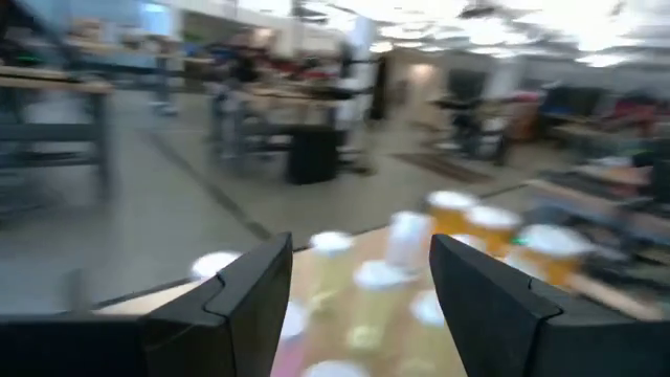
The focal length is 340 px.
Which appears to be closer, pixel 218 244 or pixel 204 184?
pixel 218 244

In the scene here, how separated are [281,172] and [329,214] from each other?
1.03m

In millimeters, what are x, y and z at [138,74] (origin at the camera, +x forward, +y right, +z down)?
(4418, -2609, -1529)

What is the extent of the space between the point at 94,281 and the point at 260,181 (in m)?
1.73

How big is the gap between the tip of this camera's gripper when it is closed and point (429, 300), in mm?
105

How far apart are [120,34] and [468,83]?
179.04 inches

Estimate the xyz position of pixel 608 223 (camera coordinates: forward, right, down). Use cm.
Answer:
(129.5, 104.9, 12.5)

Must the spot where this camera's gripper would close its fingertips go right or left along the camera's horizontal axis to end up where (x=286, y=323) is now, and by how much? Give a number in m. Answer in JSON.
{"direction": "left", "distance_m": 0.034}

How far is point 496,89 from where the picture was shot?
4.80m

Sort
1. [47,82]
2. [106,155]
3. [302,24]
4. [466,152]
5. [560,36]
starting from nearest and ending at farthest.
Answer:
[47,82] → [106,155] → [302,24] → [560,36] → [466,152]

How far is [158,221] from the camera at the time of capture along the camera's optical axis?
2.30m

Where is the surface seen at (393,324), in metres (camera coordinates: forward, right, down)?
(0.258, 0.043, 0.101)

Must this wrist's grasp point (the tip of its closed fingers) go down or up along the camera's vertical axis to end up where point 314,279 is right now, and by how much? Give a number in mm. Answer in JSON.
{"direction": "down", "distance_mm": 48}

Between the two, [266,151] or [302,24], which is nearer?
[266,151]

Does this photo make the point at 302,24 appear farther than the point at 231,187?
Yes

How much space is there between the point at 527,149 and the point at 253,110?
161.56 inches

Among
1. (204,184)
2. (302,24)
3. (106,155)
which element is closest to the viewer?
(106,155)

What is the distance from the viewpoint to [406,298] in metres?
0.29

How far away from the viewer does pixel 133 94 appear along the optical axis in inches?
187.24

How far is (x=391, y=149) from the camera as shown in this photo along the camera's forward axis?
4886 mm

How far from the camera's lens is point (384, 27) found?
4.88m

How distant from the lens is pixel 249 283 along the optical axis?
0.230 ft

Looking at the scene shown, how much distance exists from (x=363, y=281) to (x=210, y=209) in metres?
2.54

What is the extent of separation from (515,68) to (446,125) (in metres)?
1.18

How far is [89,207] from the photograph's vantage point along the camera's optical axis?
233.0cm

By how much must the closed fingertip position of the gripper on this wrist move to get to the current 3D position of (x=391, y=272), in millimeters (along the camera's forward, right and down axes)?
(109, 25, 33)

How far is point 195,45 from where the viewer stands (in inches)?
174.69
